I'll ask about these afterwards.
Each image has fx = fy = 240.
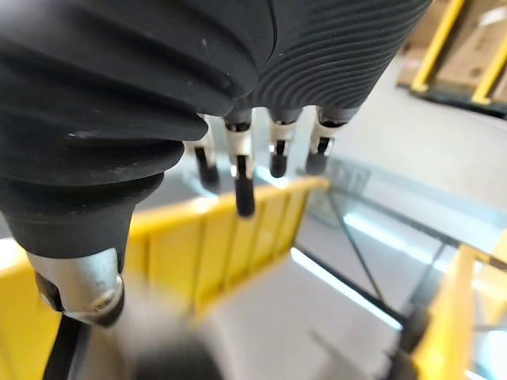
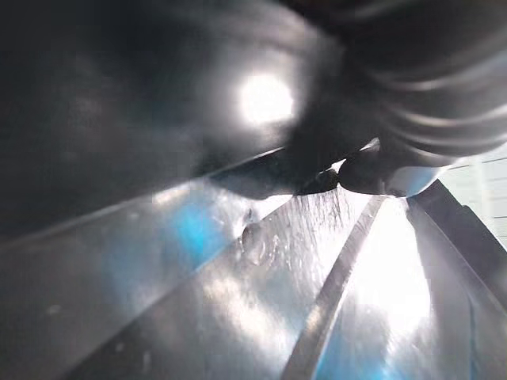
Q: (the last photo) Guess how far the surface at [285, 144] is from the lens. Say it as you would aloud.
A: Eighty-four millimetres
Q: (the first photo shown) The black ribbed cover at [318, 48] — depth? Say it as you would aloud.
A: Sixty-nine millimetres
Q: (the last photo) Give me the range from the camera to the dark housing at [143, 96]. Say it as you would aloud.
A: Forty-two millimetres
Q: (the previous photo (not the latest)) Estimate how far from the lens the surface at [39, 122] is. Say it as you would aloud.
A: Forty-five millimetres
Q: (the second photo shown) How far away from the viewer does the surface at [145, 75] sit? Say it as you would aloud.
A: Forty millimetres
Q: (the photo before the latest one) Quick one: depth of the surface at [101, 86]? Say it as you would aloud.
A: Forty-eight millimetres
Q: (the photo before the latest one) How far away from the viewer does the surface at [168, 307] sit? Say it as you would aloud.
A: One hundred fifteen millimetres
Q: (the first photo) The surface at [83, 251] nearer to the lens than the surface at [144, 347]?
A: Yep
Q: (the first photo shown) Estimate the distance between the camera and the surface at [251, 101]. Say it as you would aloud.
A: Ninety-eight millimetres
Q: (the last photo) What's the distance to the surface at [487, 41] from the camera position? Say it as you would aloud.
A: Thirty-two millimetres
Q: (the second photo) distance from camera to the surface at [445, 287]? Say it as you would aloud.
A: One hundred thirty-seven millimetres
